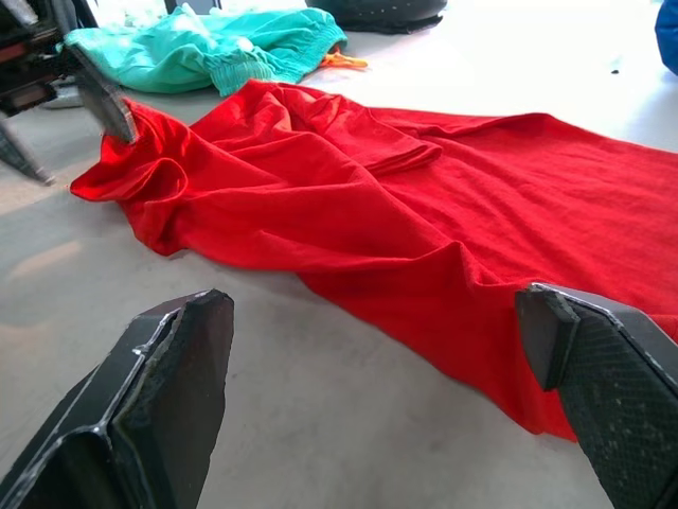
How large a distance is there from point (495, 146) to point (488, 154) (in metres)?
0.017

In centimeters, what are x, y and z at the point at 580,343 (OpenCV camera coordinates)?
(4.6, 1.7, 7.8)

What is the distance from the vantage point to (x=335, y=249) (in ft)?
0.690

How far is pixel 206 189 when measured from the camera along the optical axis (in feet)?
0.887

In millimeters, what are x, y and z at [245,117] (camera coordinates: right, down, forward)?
(-81, -117, 357)

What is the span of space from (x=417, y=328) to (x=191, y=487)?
0.406 feet

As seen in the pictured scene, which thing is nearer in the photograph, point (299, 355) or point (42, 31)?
point (299, 355)

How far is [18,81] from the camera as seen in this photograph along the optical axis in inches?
9.42

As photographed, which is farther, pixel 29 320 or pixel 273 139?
pixel 273 139

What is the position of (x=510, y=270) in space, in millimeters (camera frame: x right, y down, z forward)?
(84, 9, 202)

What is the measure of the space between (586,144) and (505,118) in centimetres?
6.3

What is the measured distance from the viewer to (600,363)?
7.2cm

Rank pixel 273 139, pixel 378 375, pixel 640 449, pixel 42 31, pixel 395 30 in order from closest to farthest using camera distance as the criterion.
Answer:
pixel 640 449
pixel 378 375
pixel 42 31
pixel 273 139
pixel 395 30

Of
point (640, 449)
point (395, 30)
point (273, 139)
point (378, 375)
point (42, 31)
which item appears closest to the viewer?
point (640, 449)

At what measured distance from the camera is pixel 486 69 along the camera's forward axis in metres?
0.469

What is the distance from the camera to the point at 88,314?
202 millimetres

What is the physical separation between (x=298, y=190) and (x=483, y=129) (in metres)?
0.193

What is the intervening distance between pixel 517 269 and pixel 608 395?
140 mm

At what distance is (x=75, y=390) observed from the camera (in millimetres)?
61

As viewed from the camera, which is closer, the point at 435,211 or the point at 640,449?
the point at 640,449

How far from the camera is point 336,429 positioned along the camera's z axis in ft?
0.487

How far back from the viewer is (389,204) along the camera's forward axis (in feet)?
0.657

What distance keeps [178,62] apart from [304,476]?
429 mm
